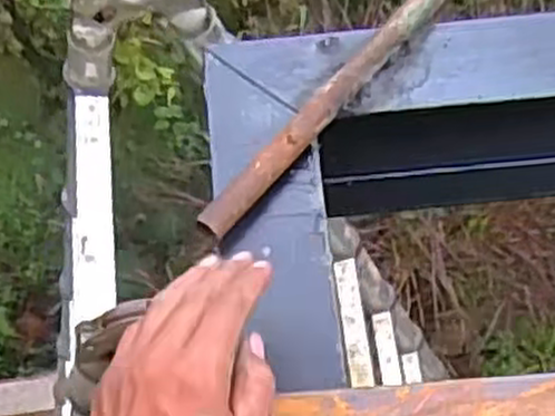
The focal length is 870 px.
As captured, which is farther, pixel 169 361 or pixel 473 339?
pixel 473 339

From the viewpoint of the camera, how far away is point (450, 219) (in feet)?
8.847

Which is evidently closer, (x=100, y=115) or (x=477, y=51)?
(x=477, y=51)

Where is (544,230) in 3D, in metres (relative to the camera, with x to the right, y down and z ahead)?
(0.757, 0.064, 2.452)

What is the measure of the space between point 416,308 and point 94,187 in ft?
5.739

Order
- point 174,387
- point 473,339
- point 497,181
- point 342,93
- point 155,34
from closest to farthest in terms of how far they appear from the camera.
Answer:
1. point 174,387
2. point 342,93
3. point 497,181
4. point 155,34
5. point 473,339

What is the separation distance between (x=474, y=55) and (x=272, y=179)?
0.184 m

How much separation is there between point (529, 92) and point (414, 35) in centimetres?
9.8

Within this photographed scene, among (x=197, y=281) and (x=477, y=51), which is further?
(x=477, y=51)

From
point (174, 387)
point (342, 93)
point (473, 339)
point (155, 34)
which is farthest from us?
point (473, 339)

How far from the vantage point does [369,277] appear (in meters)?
1.660

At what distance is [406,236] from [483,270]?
0.894ft

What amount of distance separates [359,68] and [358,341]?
915 mm

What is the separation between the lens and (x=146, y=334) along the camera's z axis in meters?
0.457

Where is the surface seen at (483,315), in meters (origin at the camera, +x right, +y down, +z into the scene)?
(0.610, 0.318, 2.546)

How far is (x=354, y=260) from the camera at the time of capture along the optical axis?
1.580m

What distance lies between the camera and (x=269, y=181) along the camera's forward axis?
1.939 feet

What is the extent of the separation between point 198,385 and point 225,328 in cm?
3.4

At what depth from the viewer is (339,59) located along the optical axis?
0.655 m

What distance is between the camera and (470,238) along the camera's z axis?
261.5 centimetres

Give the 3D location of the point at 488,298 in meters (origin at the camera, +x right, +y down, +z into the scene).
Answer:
(0.633, 0.271, 2.578)

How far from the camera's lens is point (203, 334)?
0.431 m

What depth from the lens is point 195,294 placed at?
0.466 meters
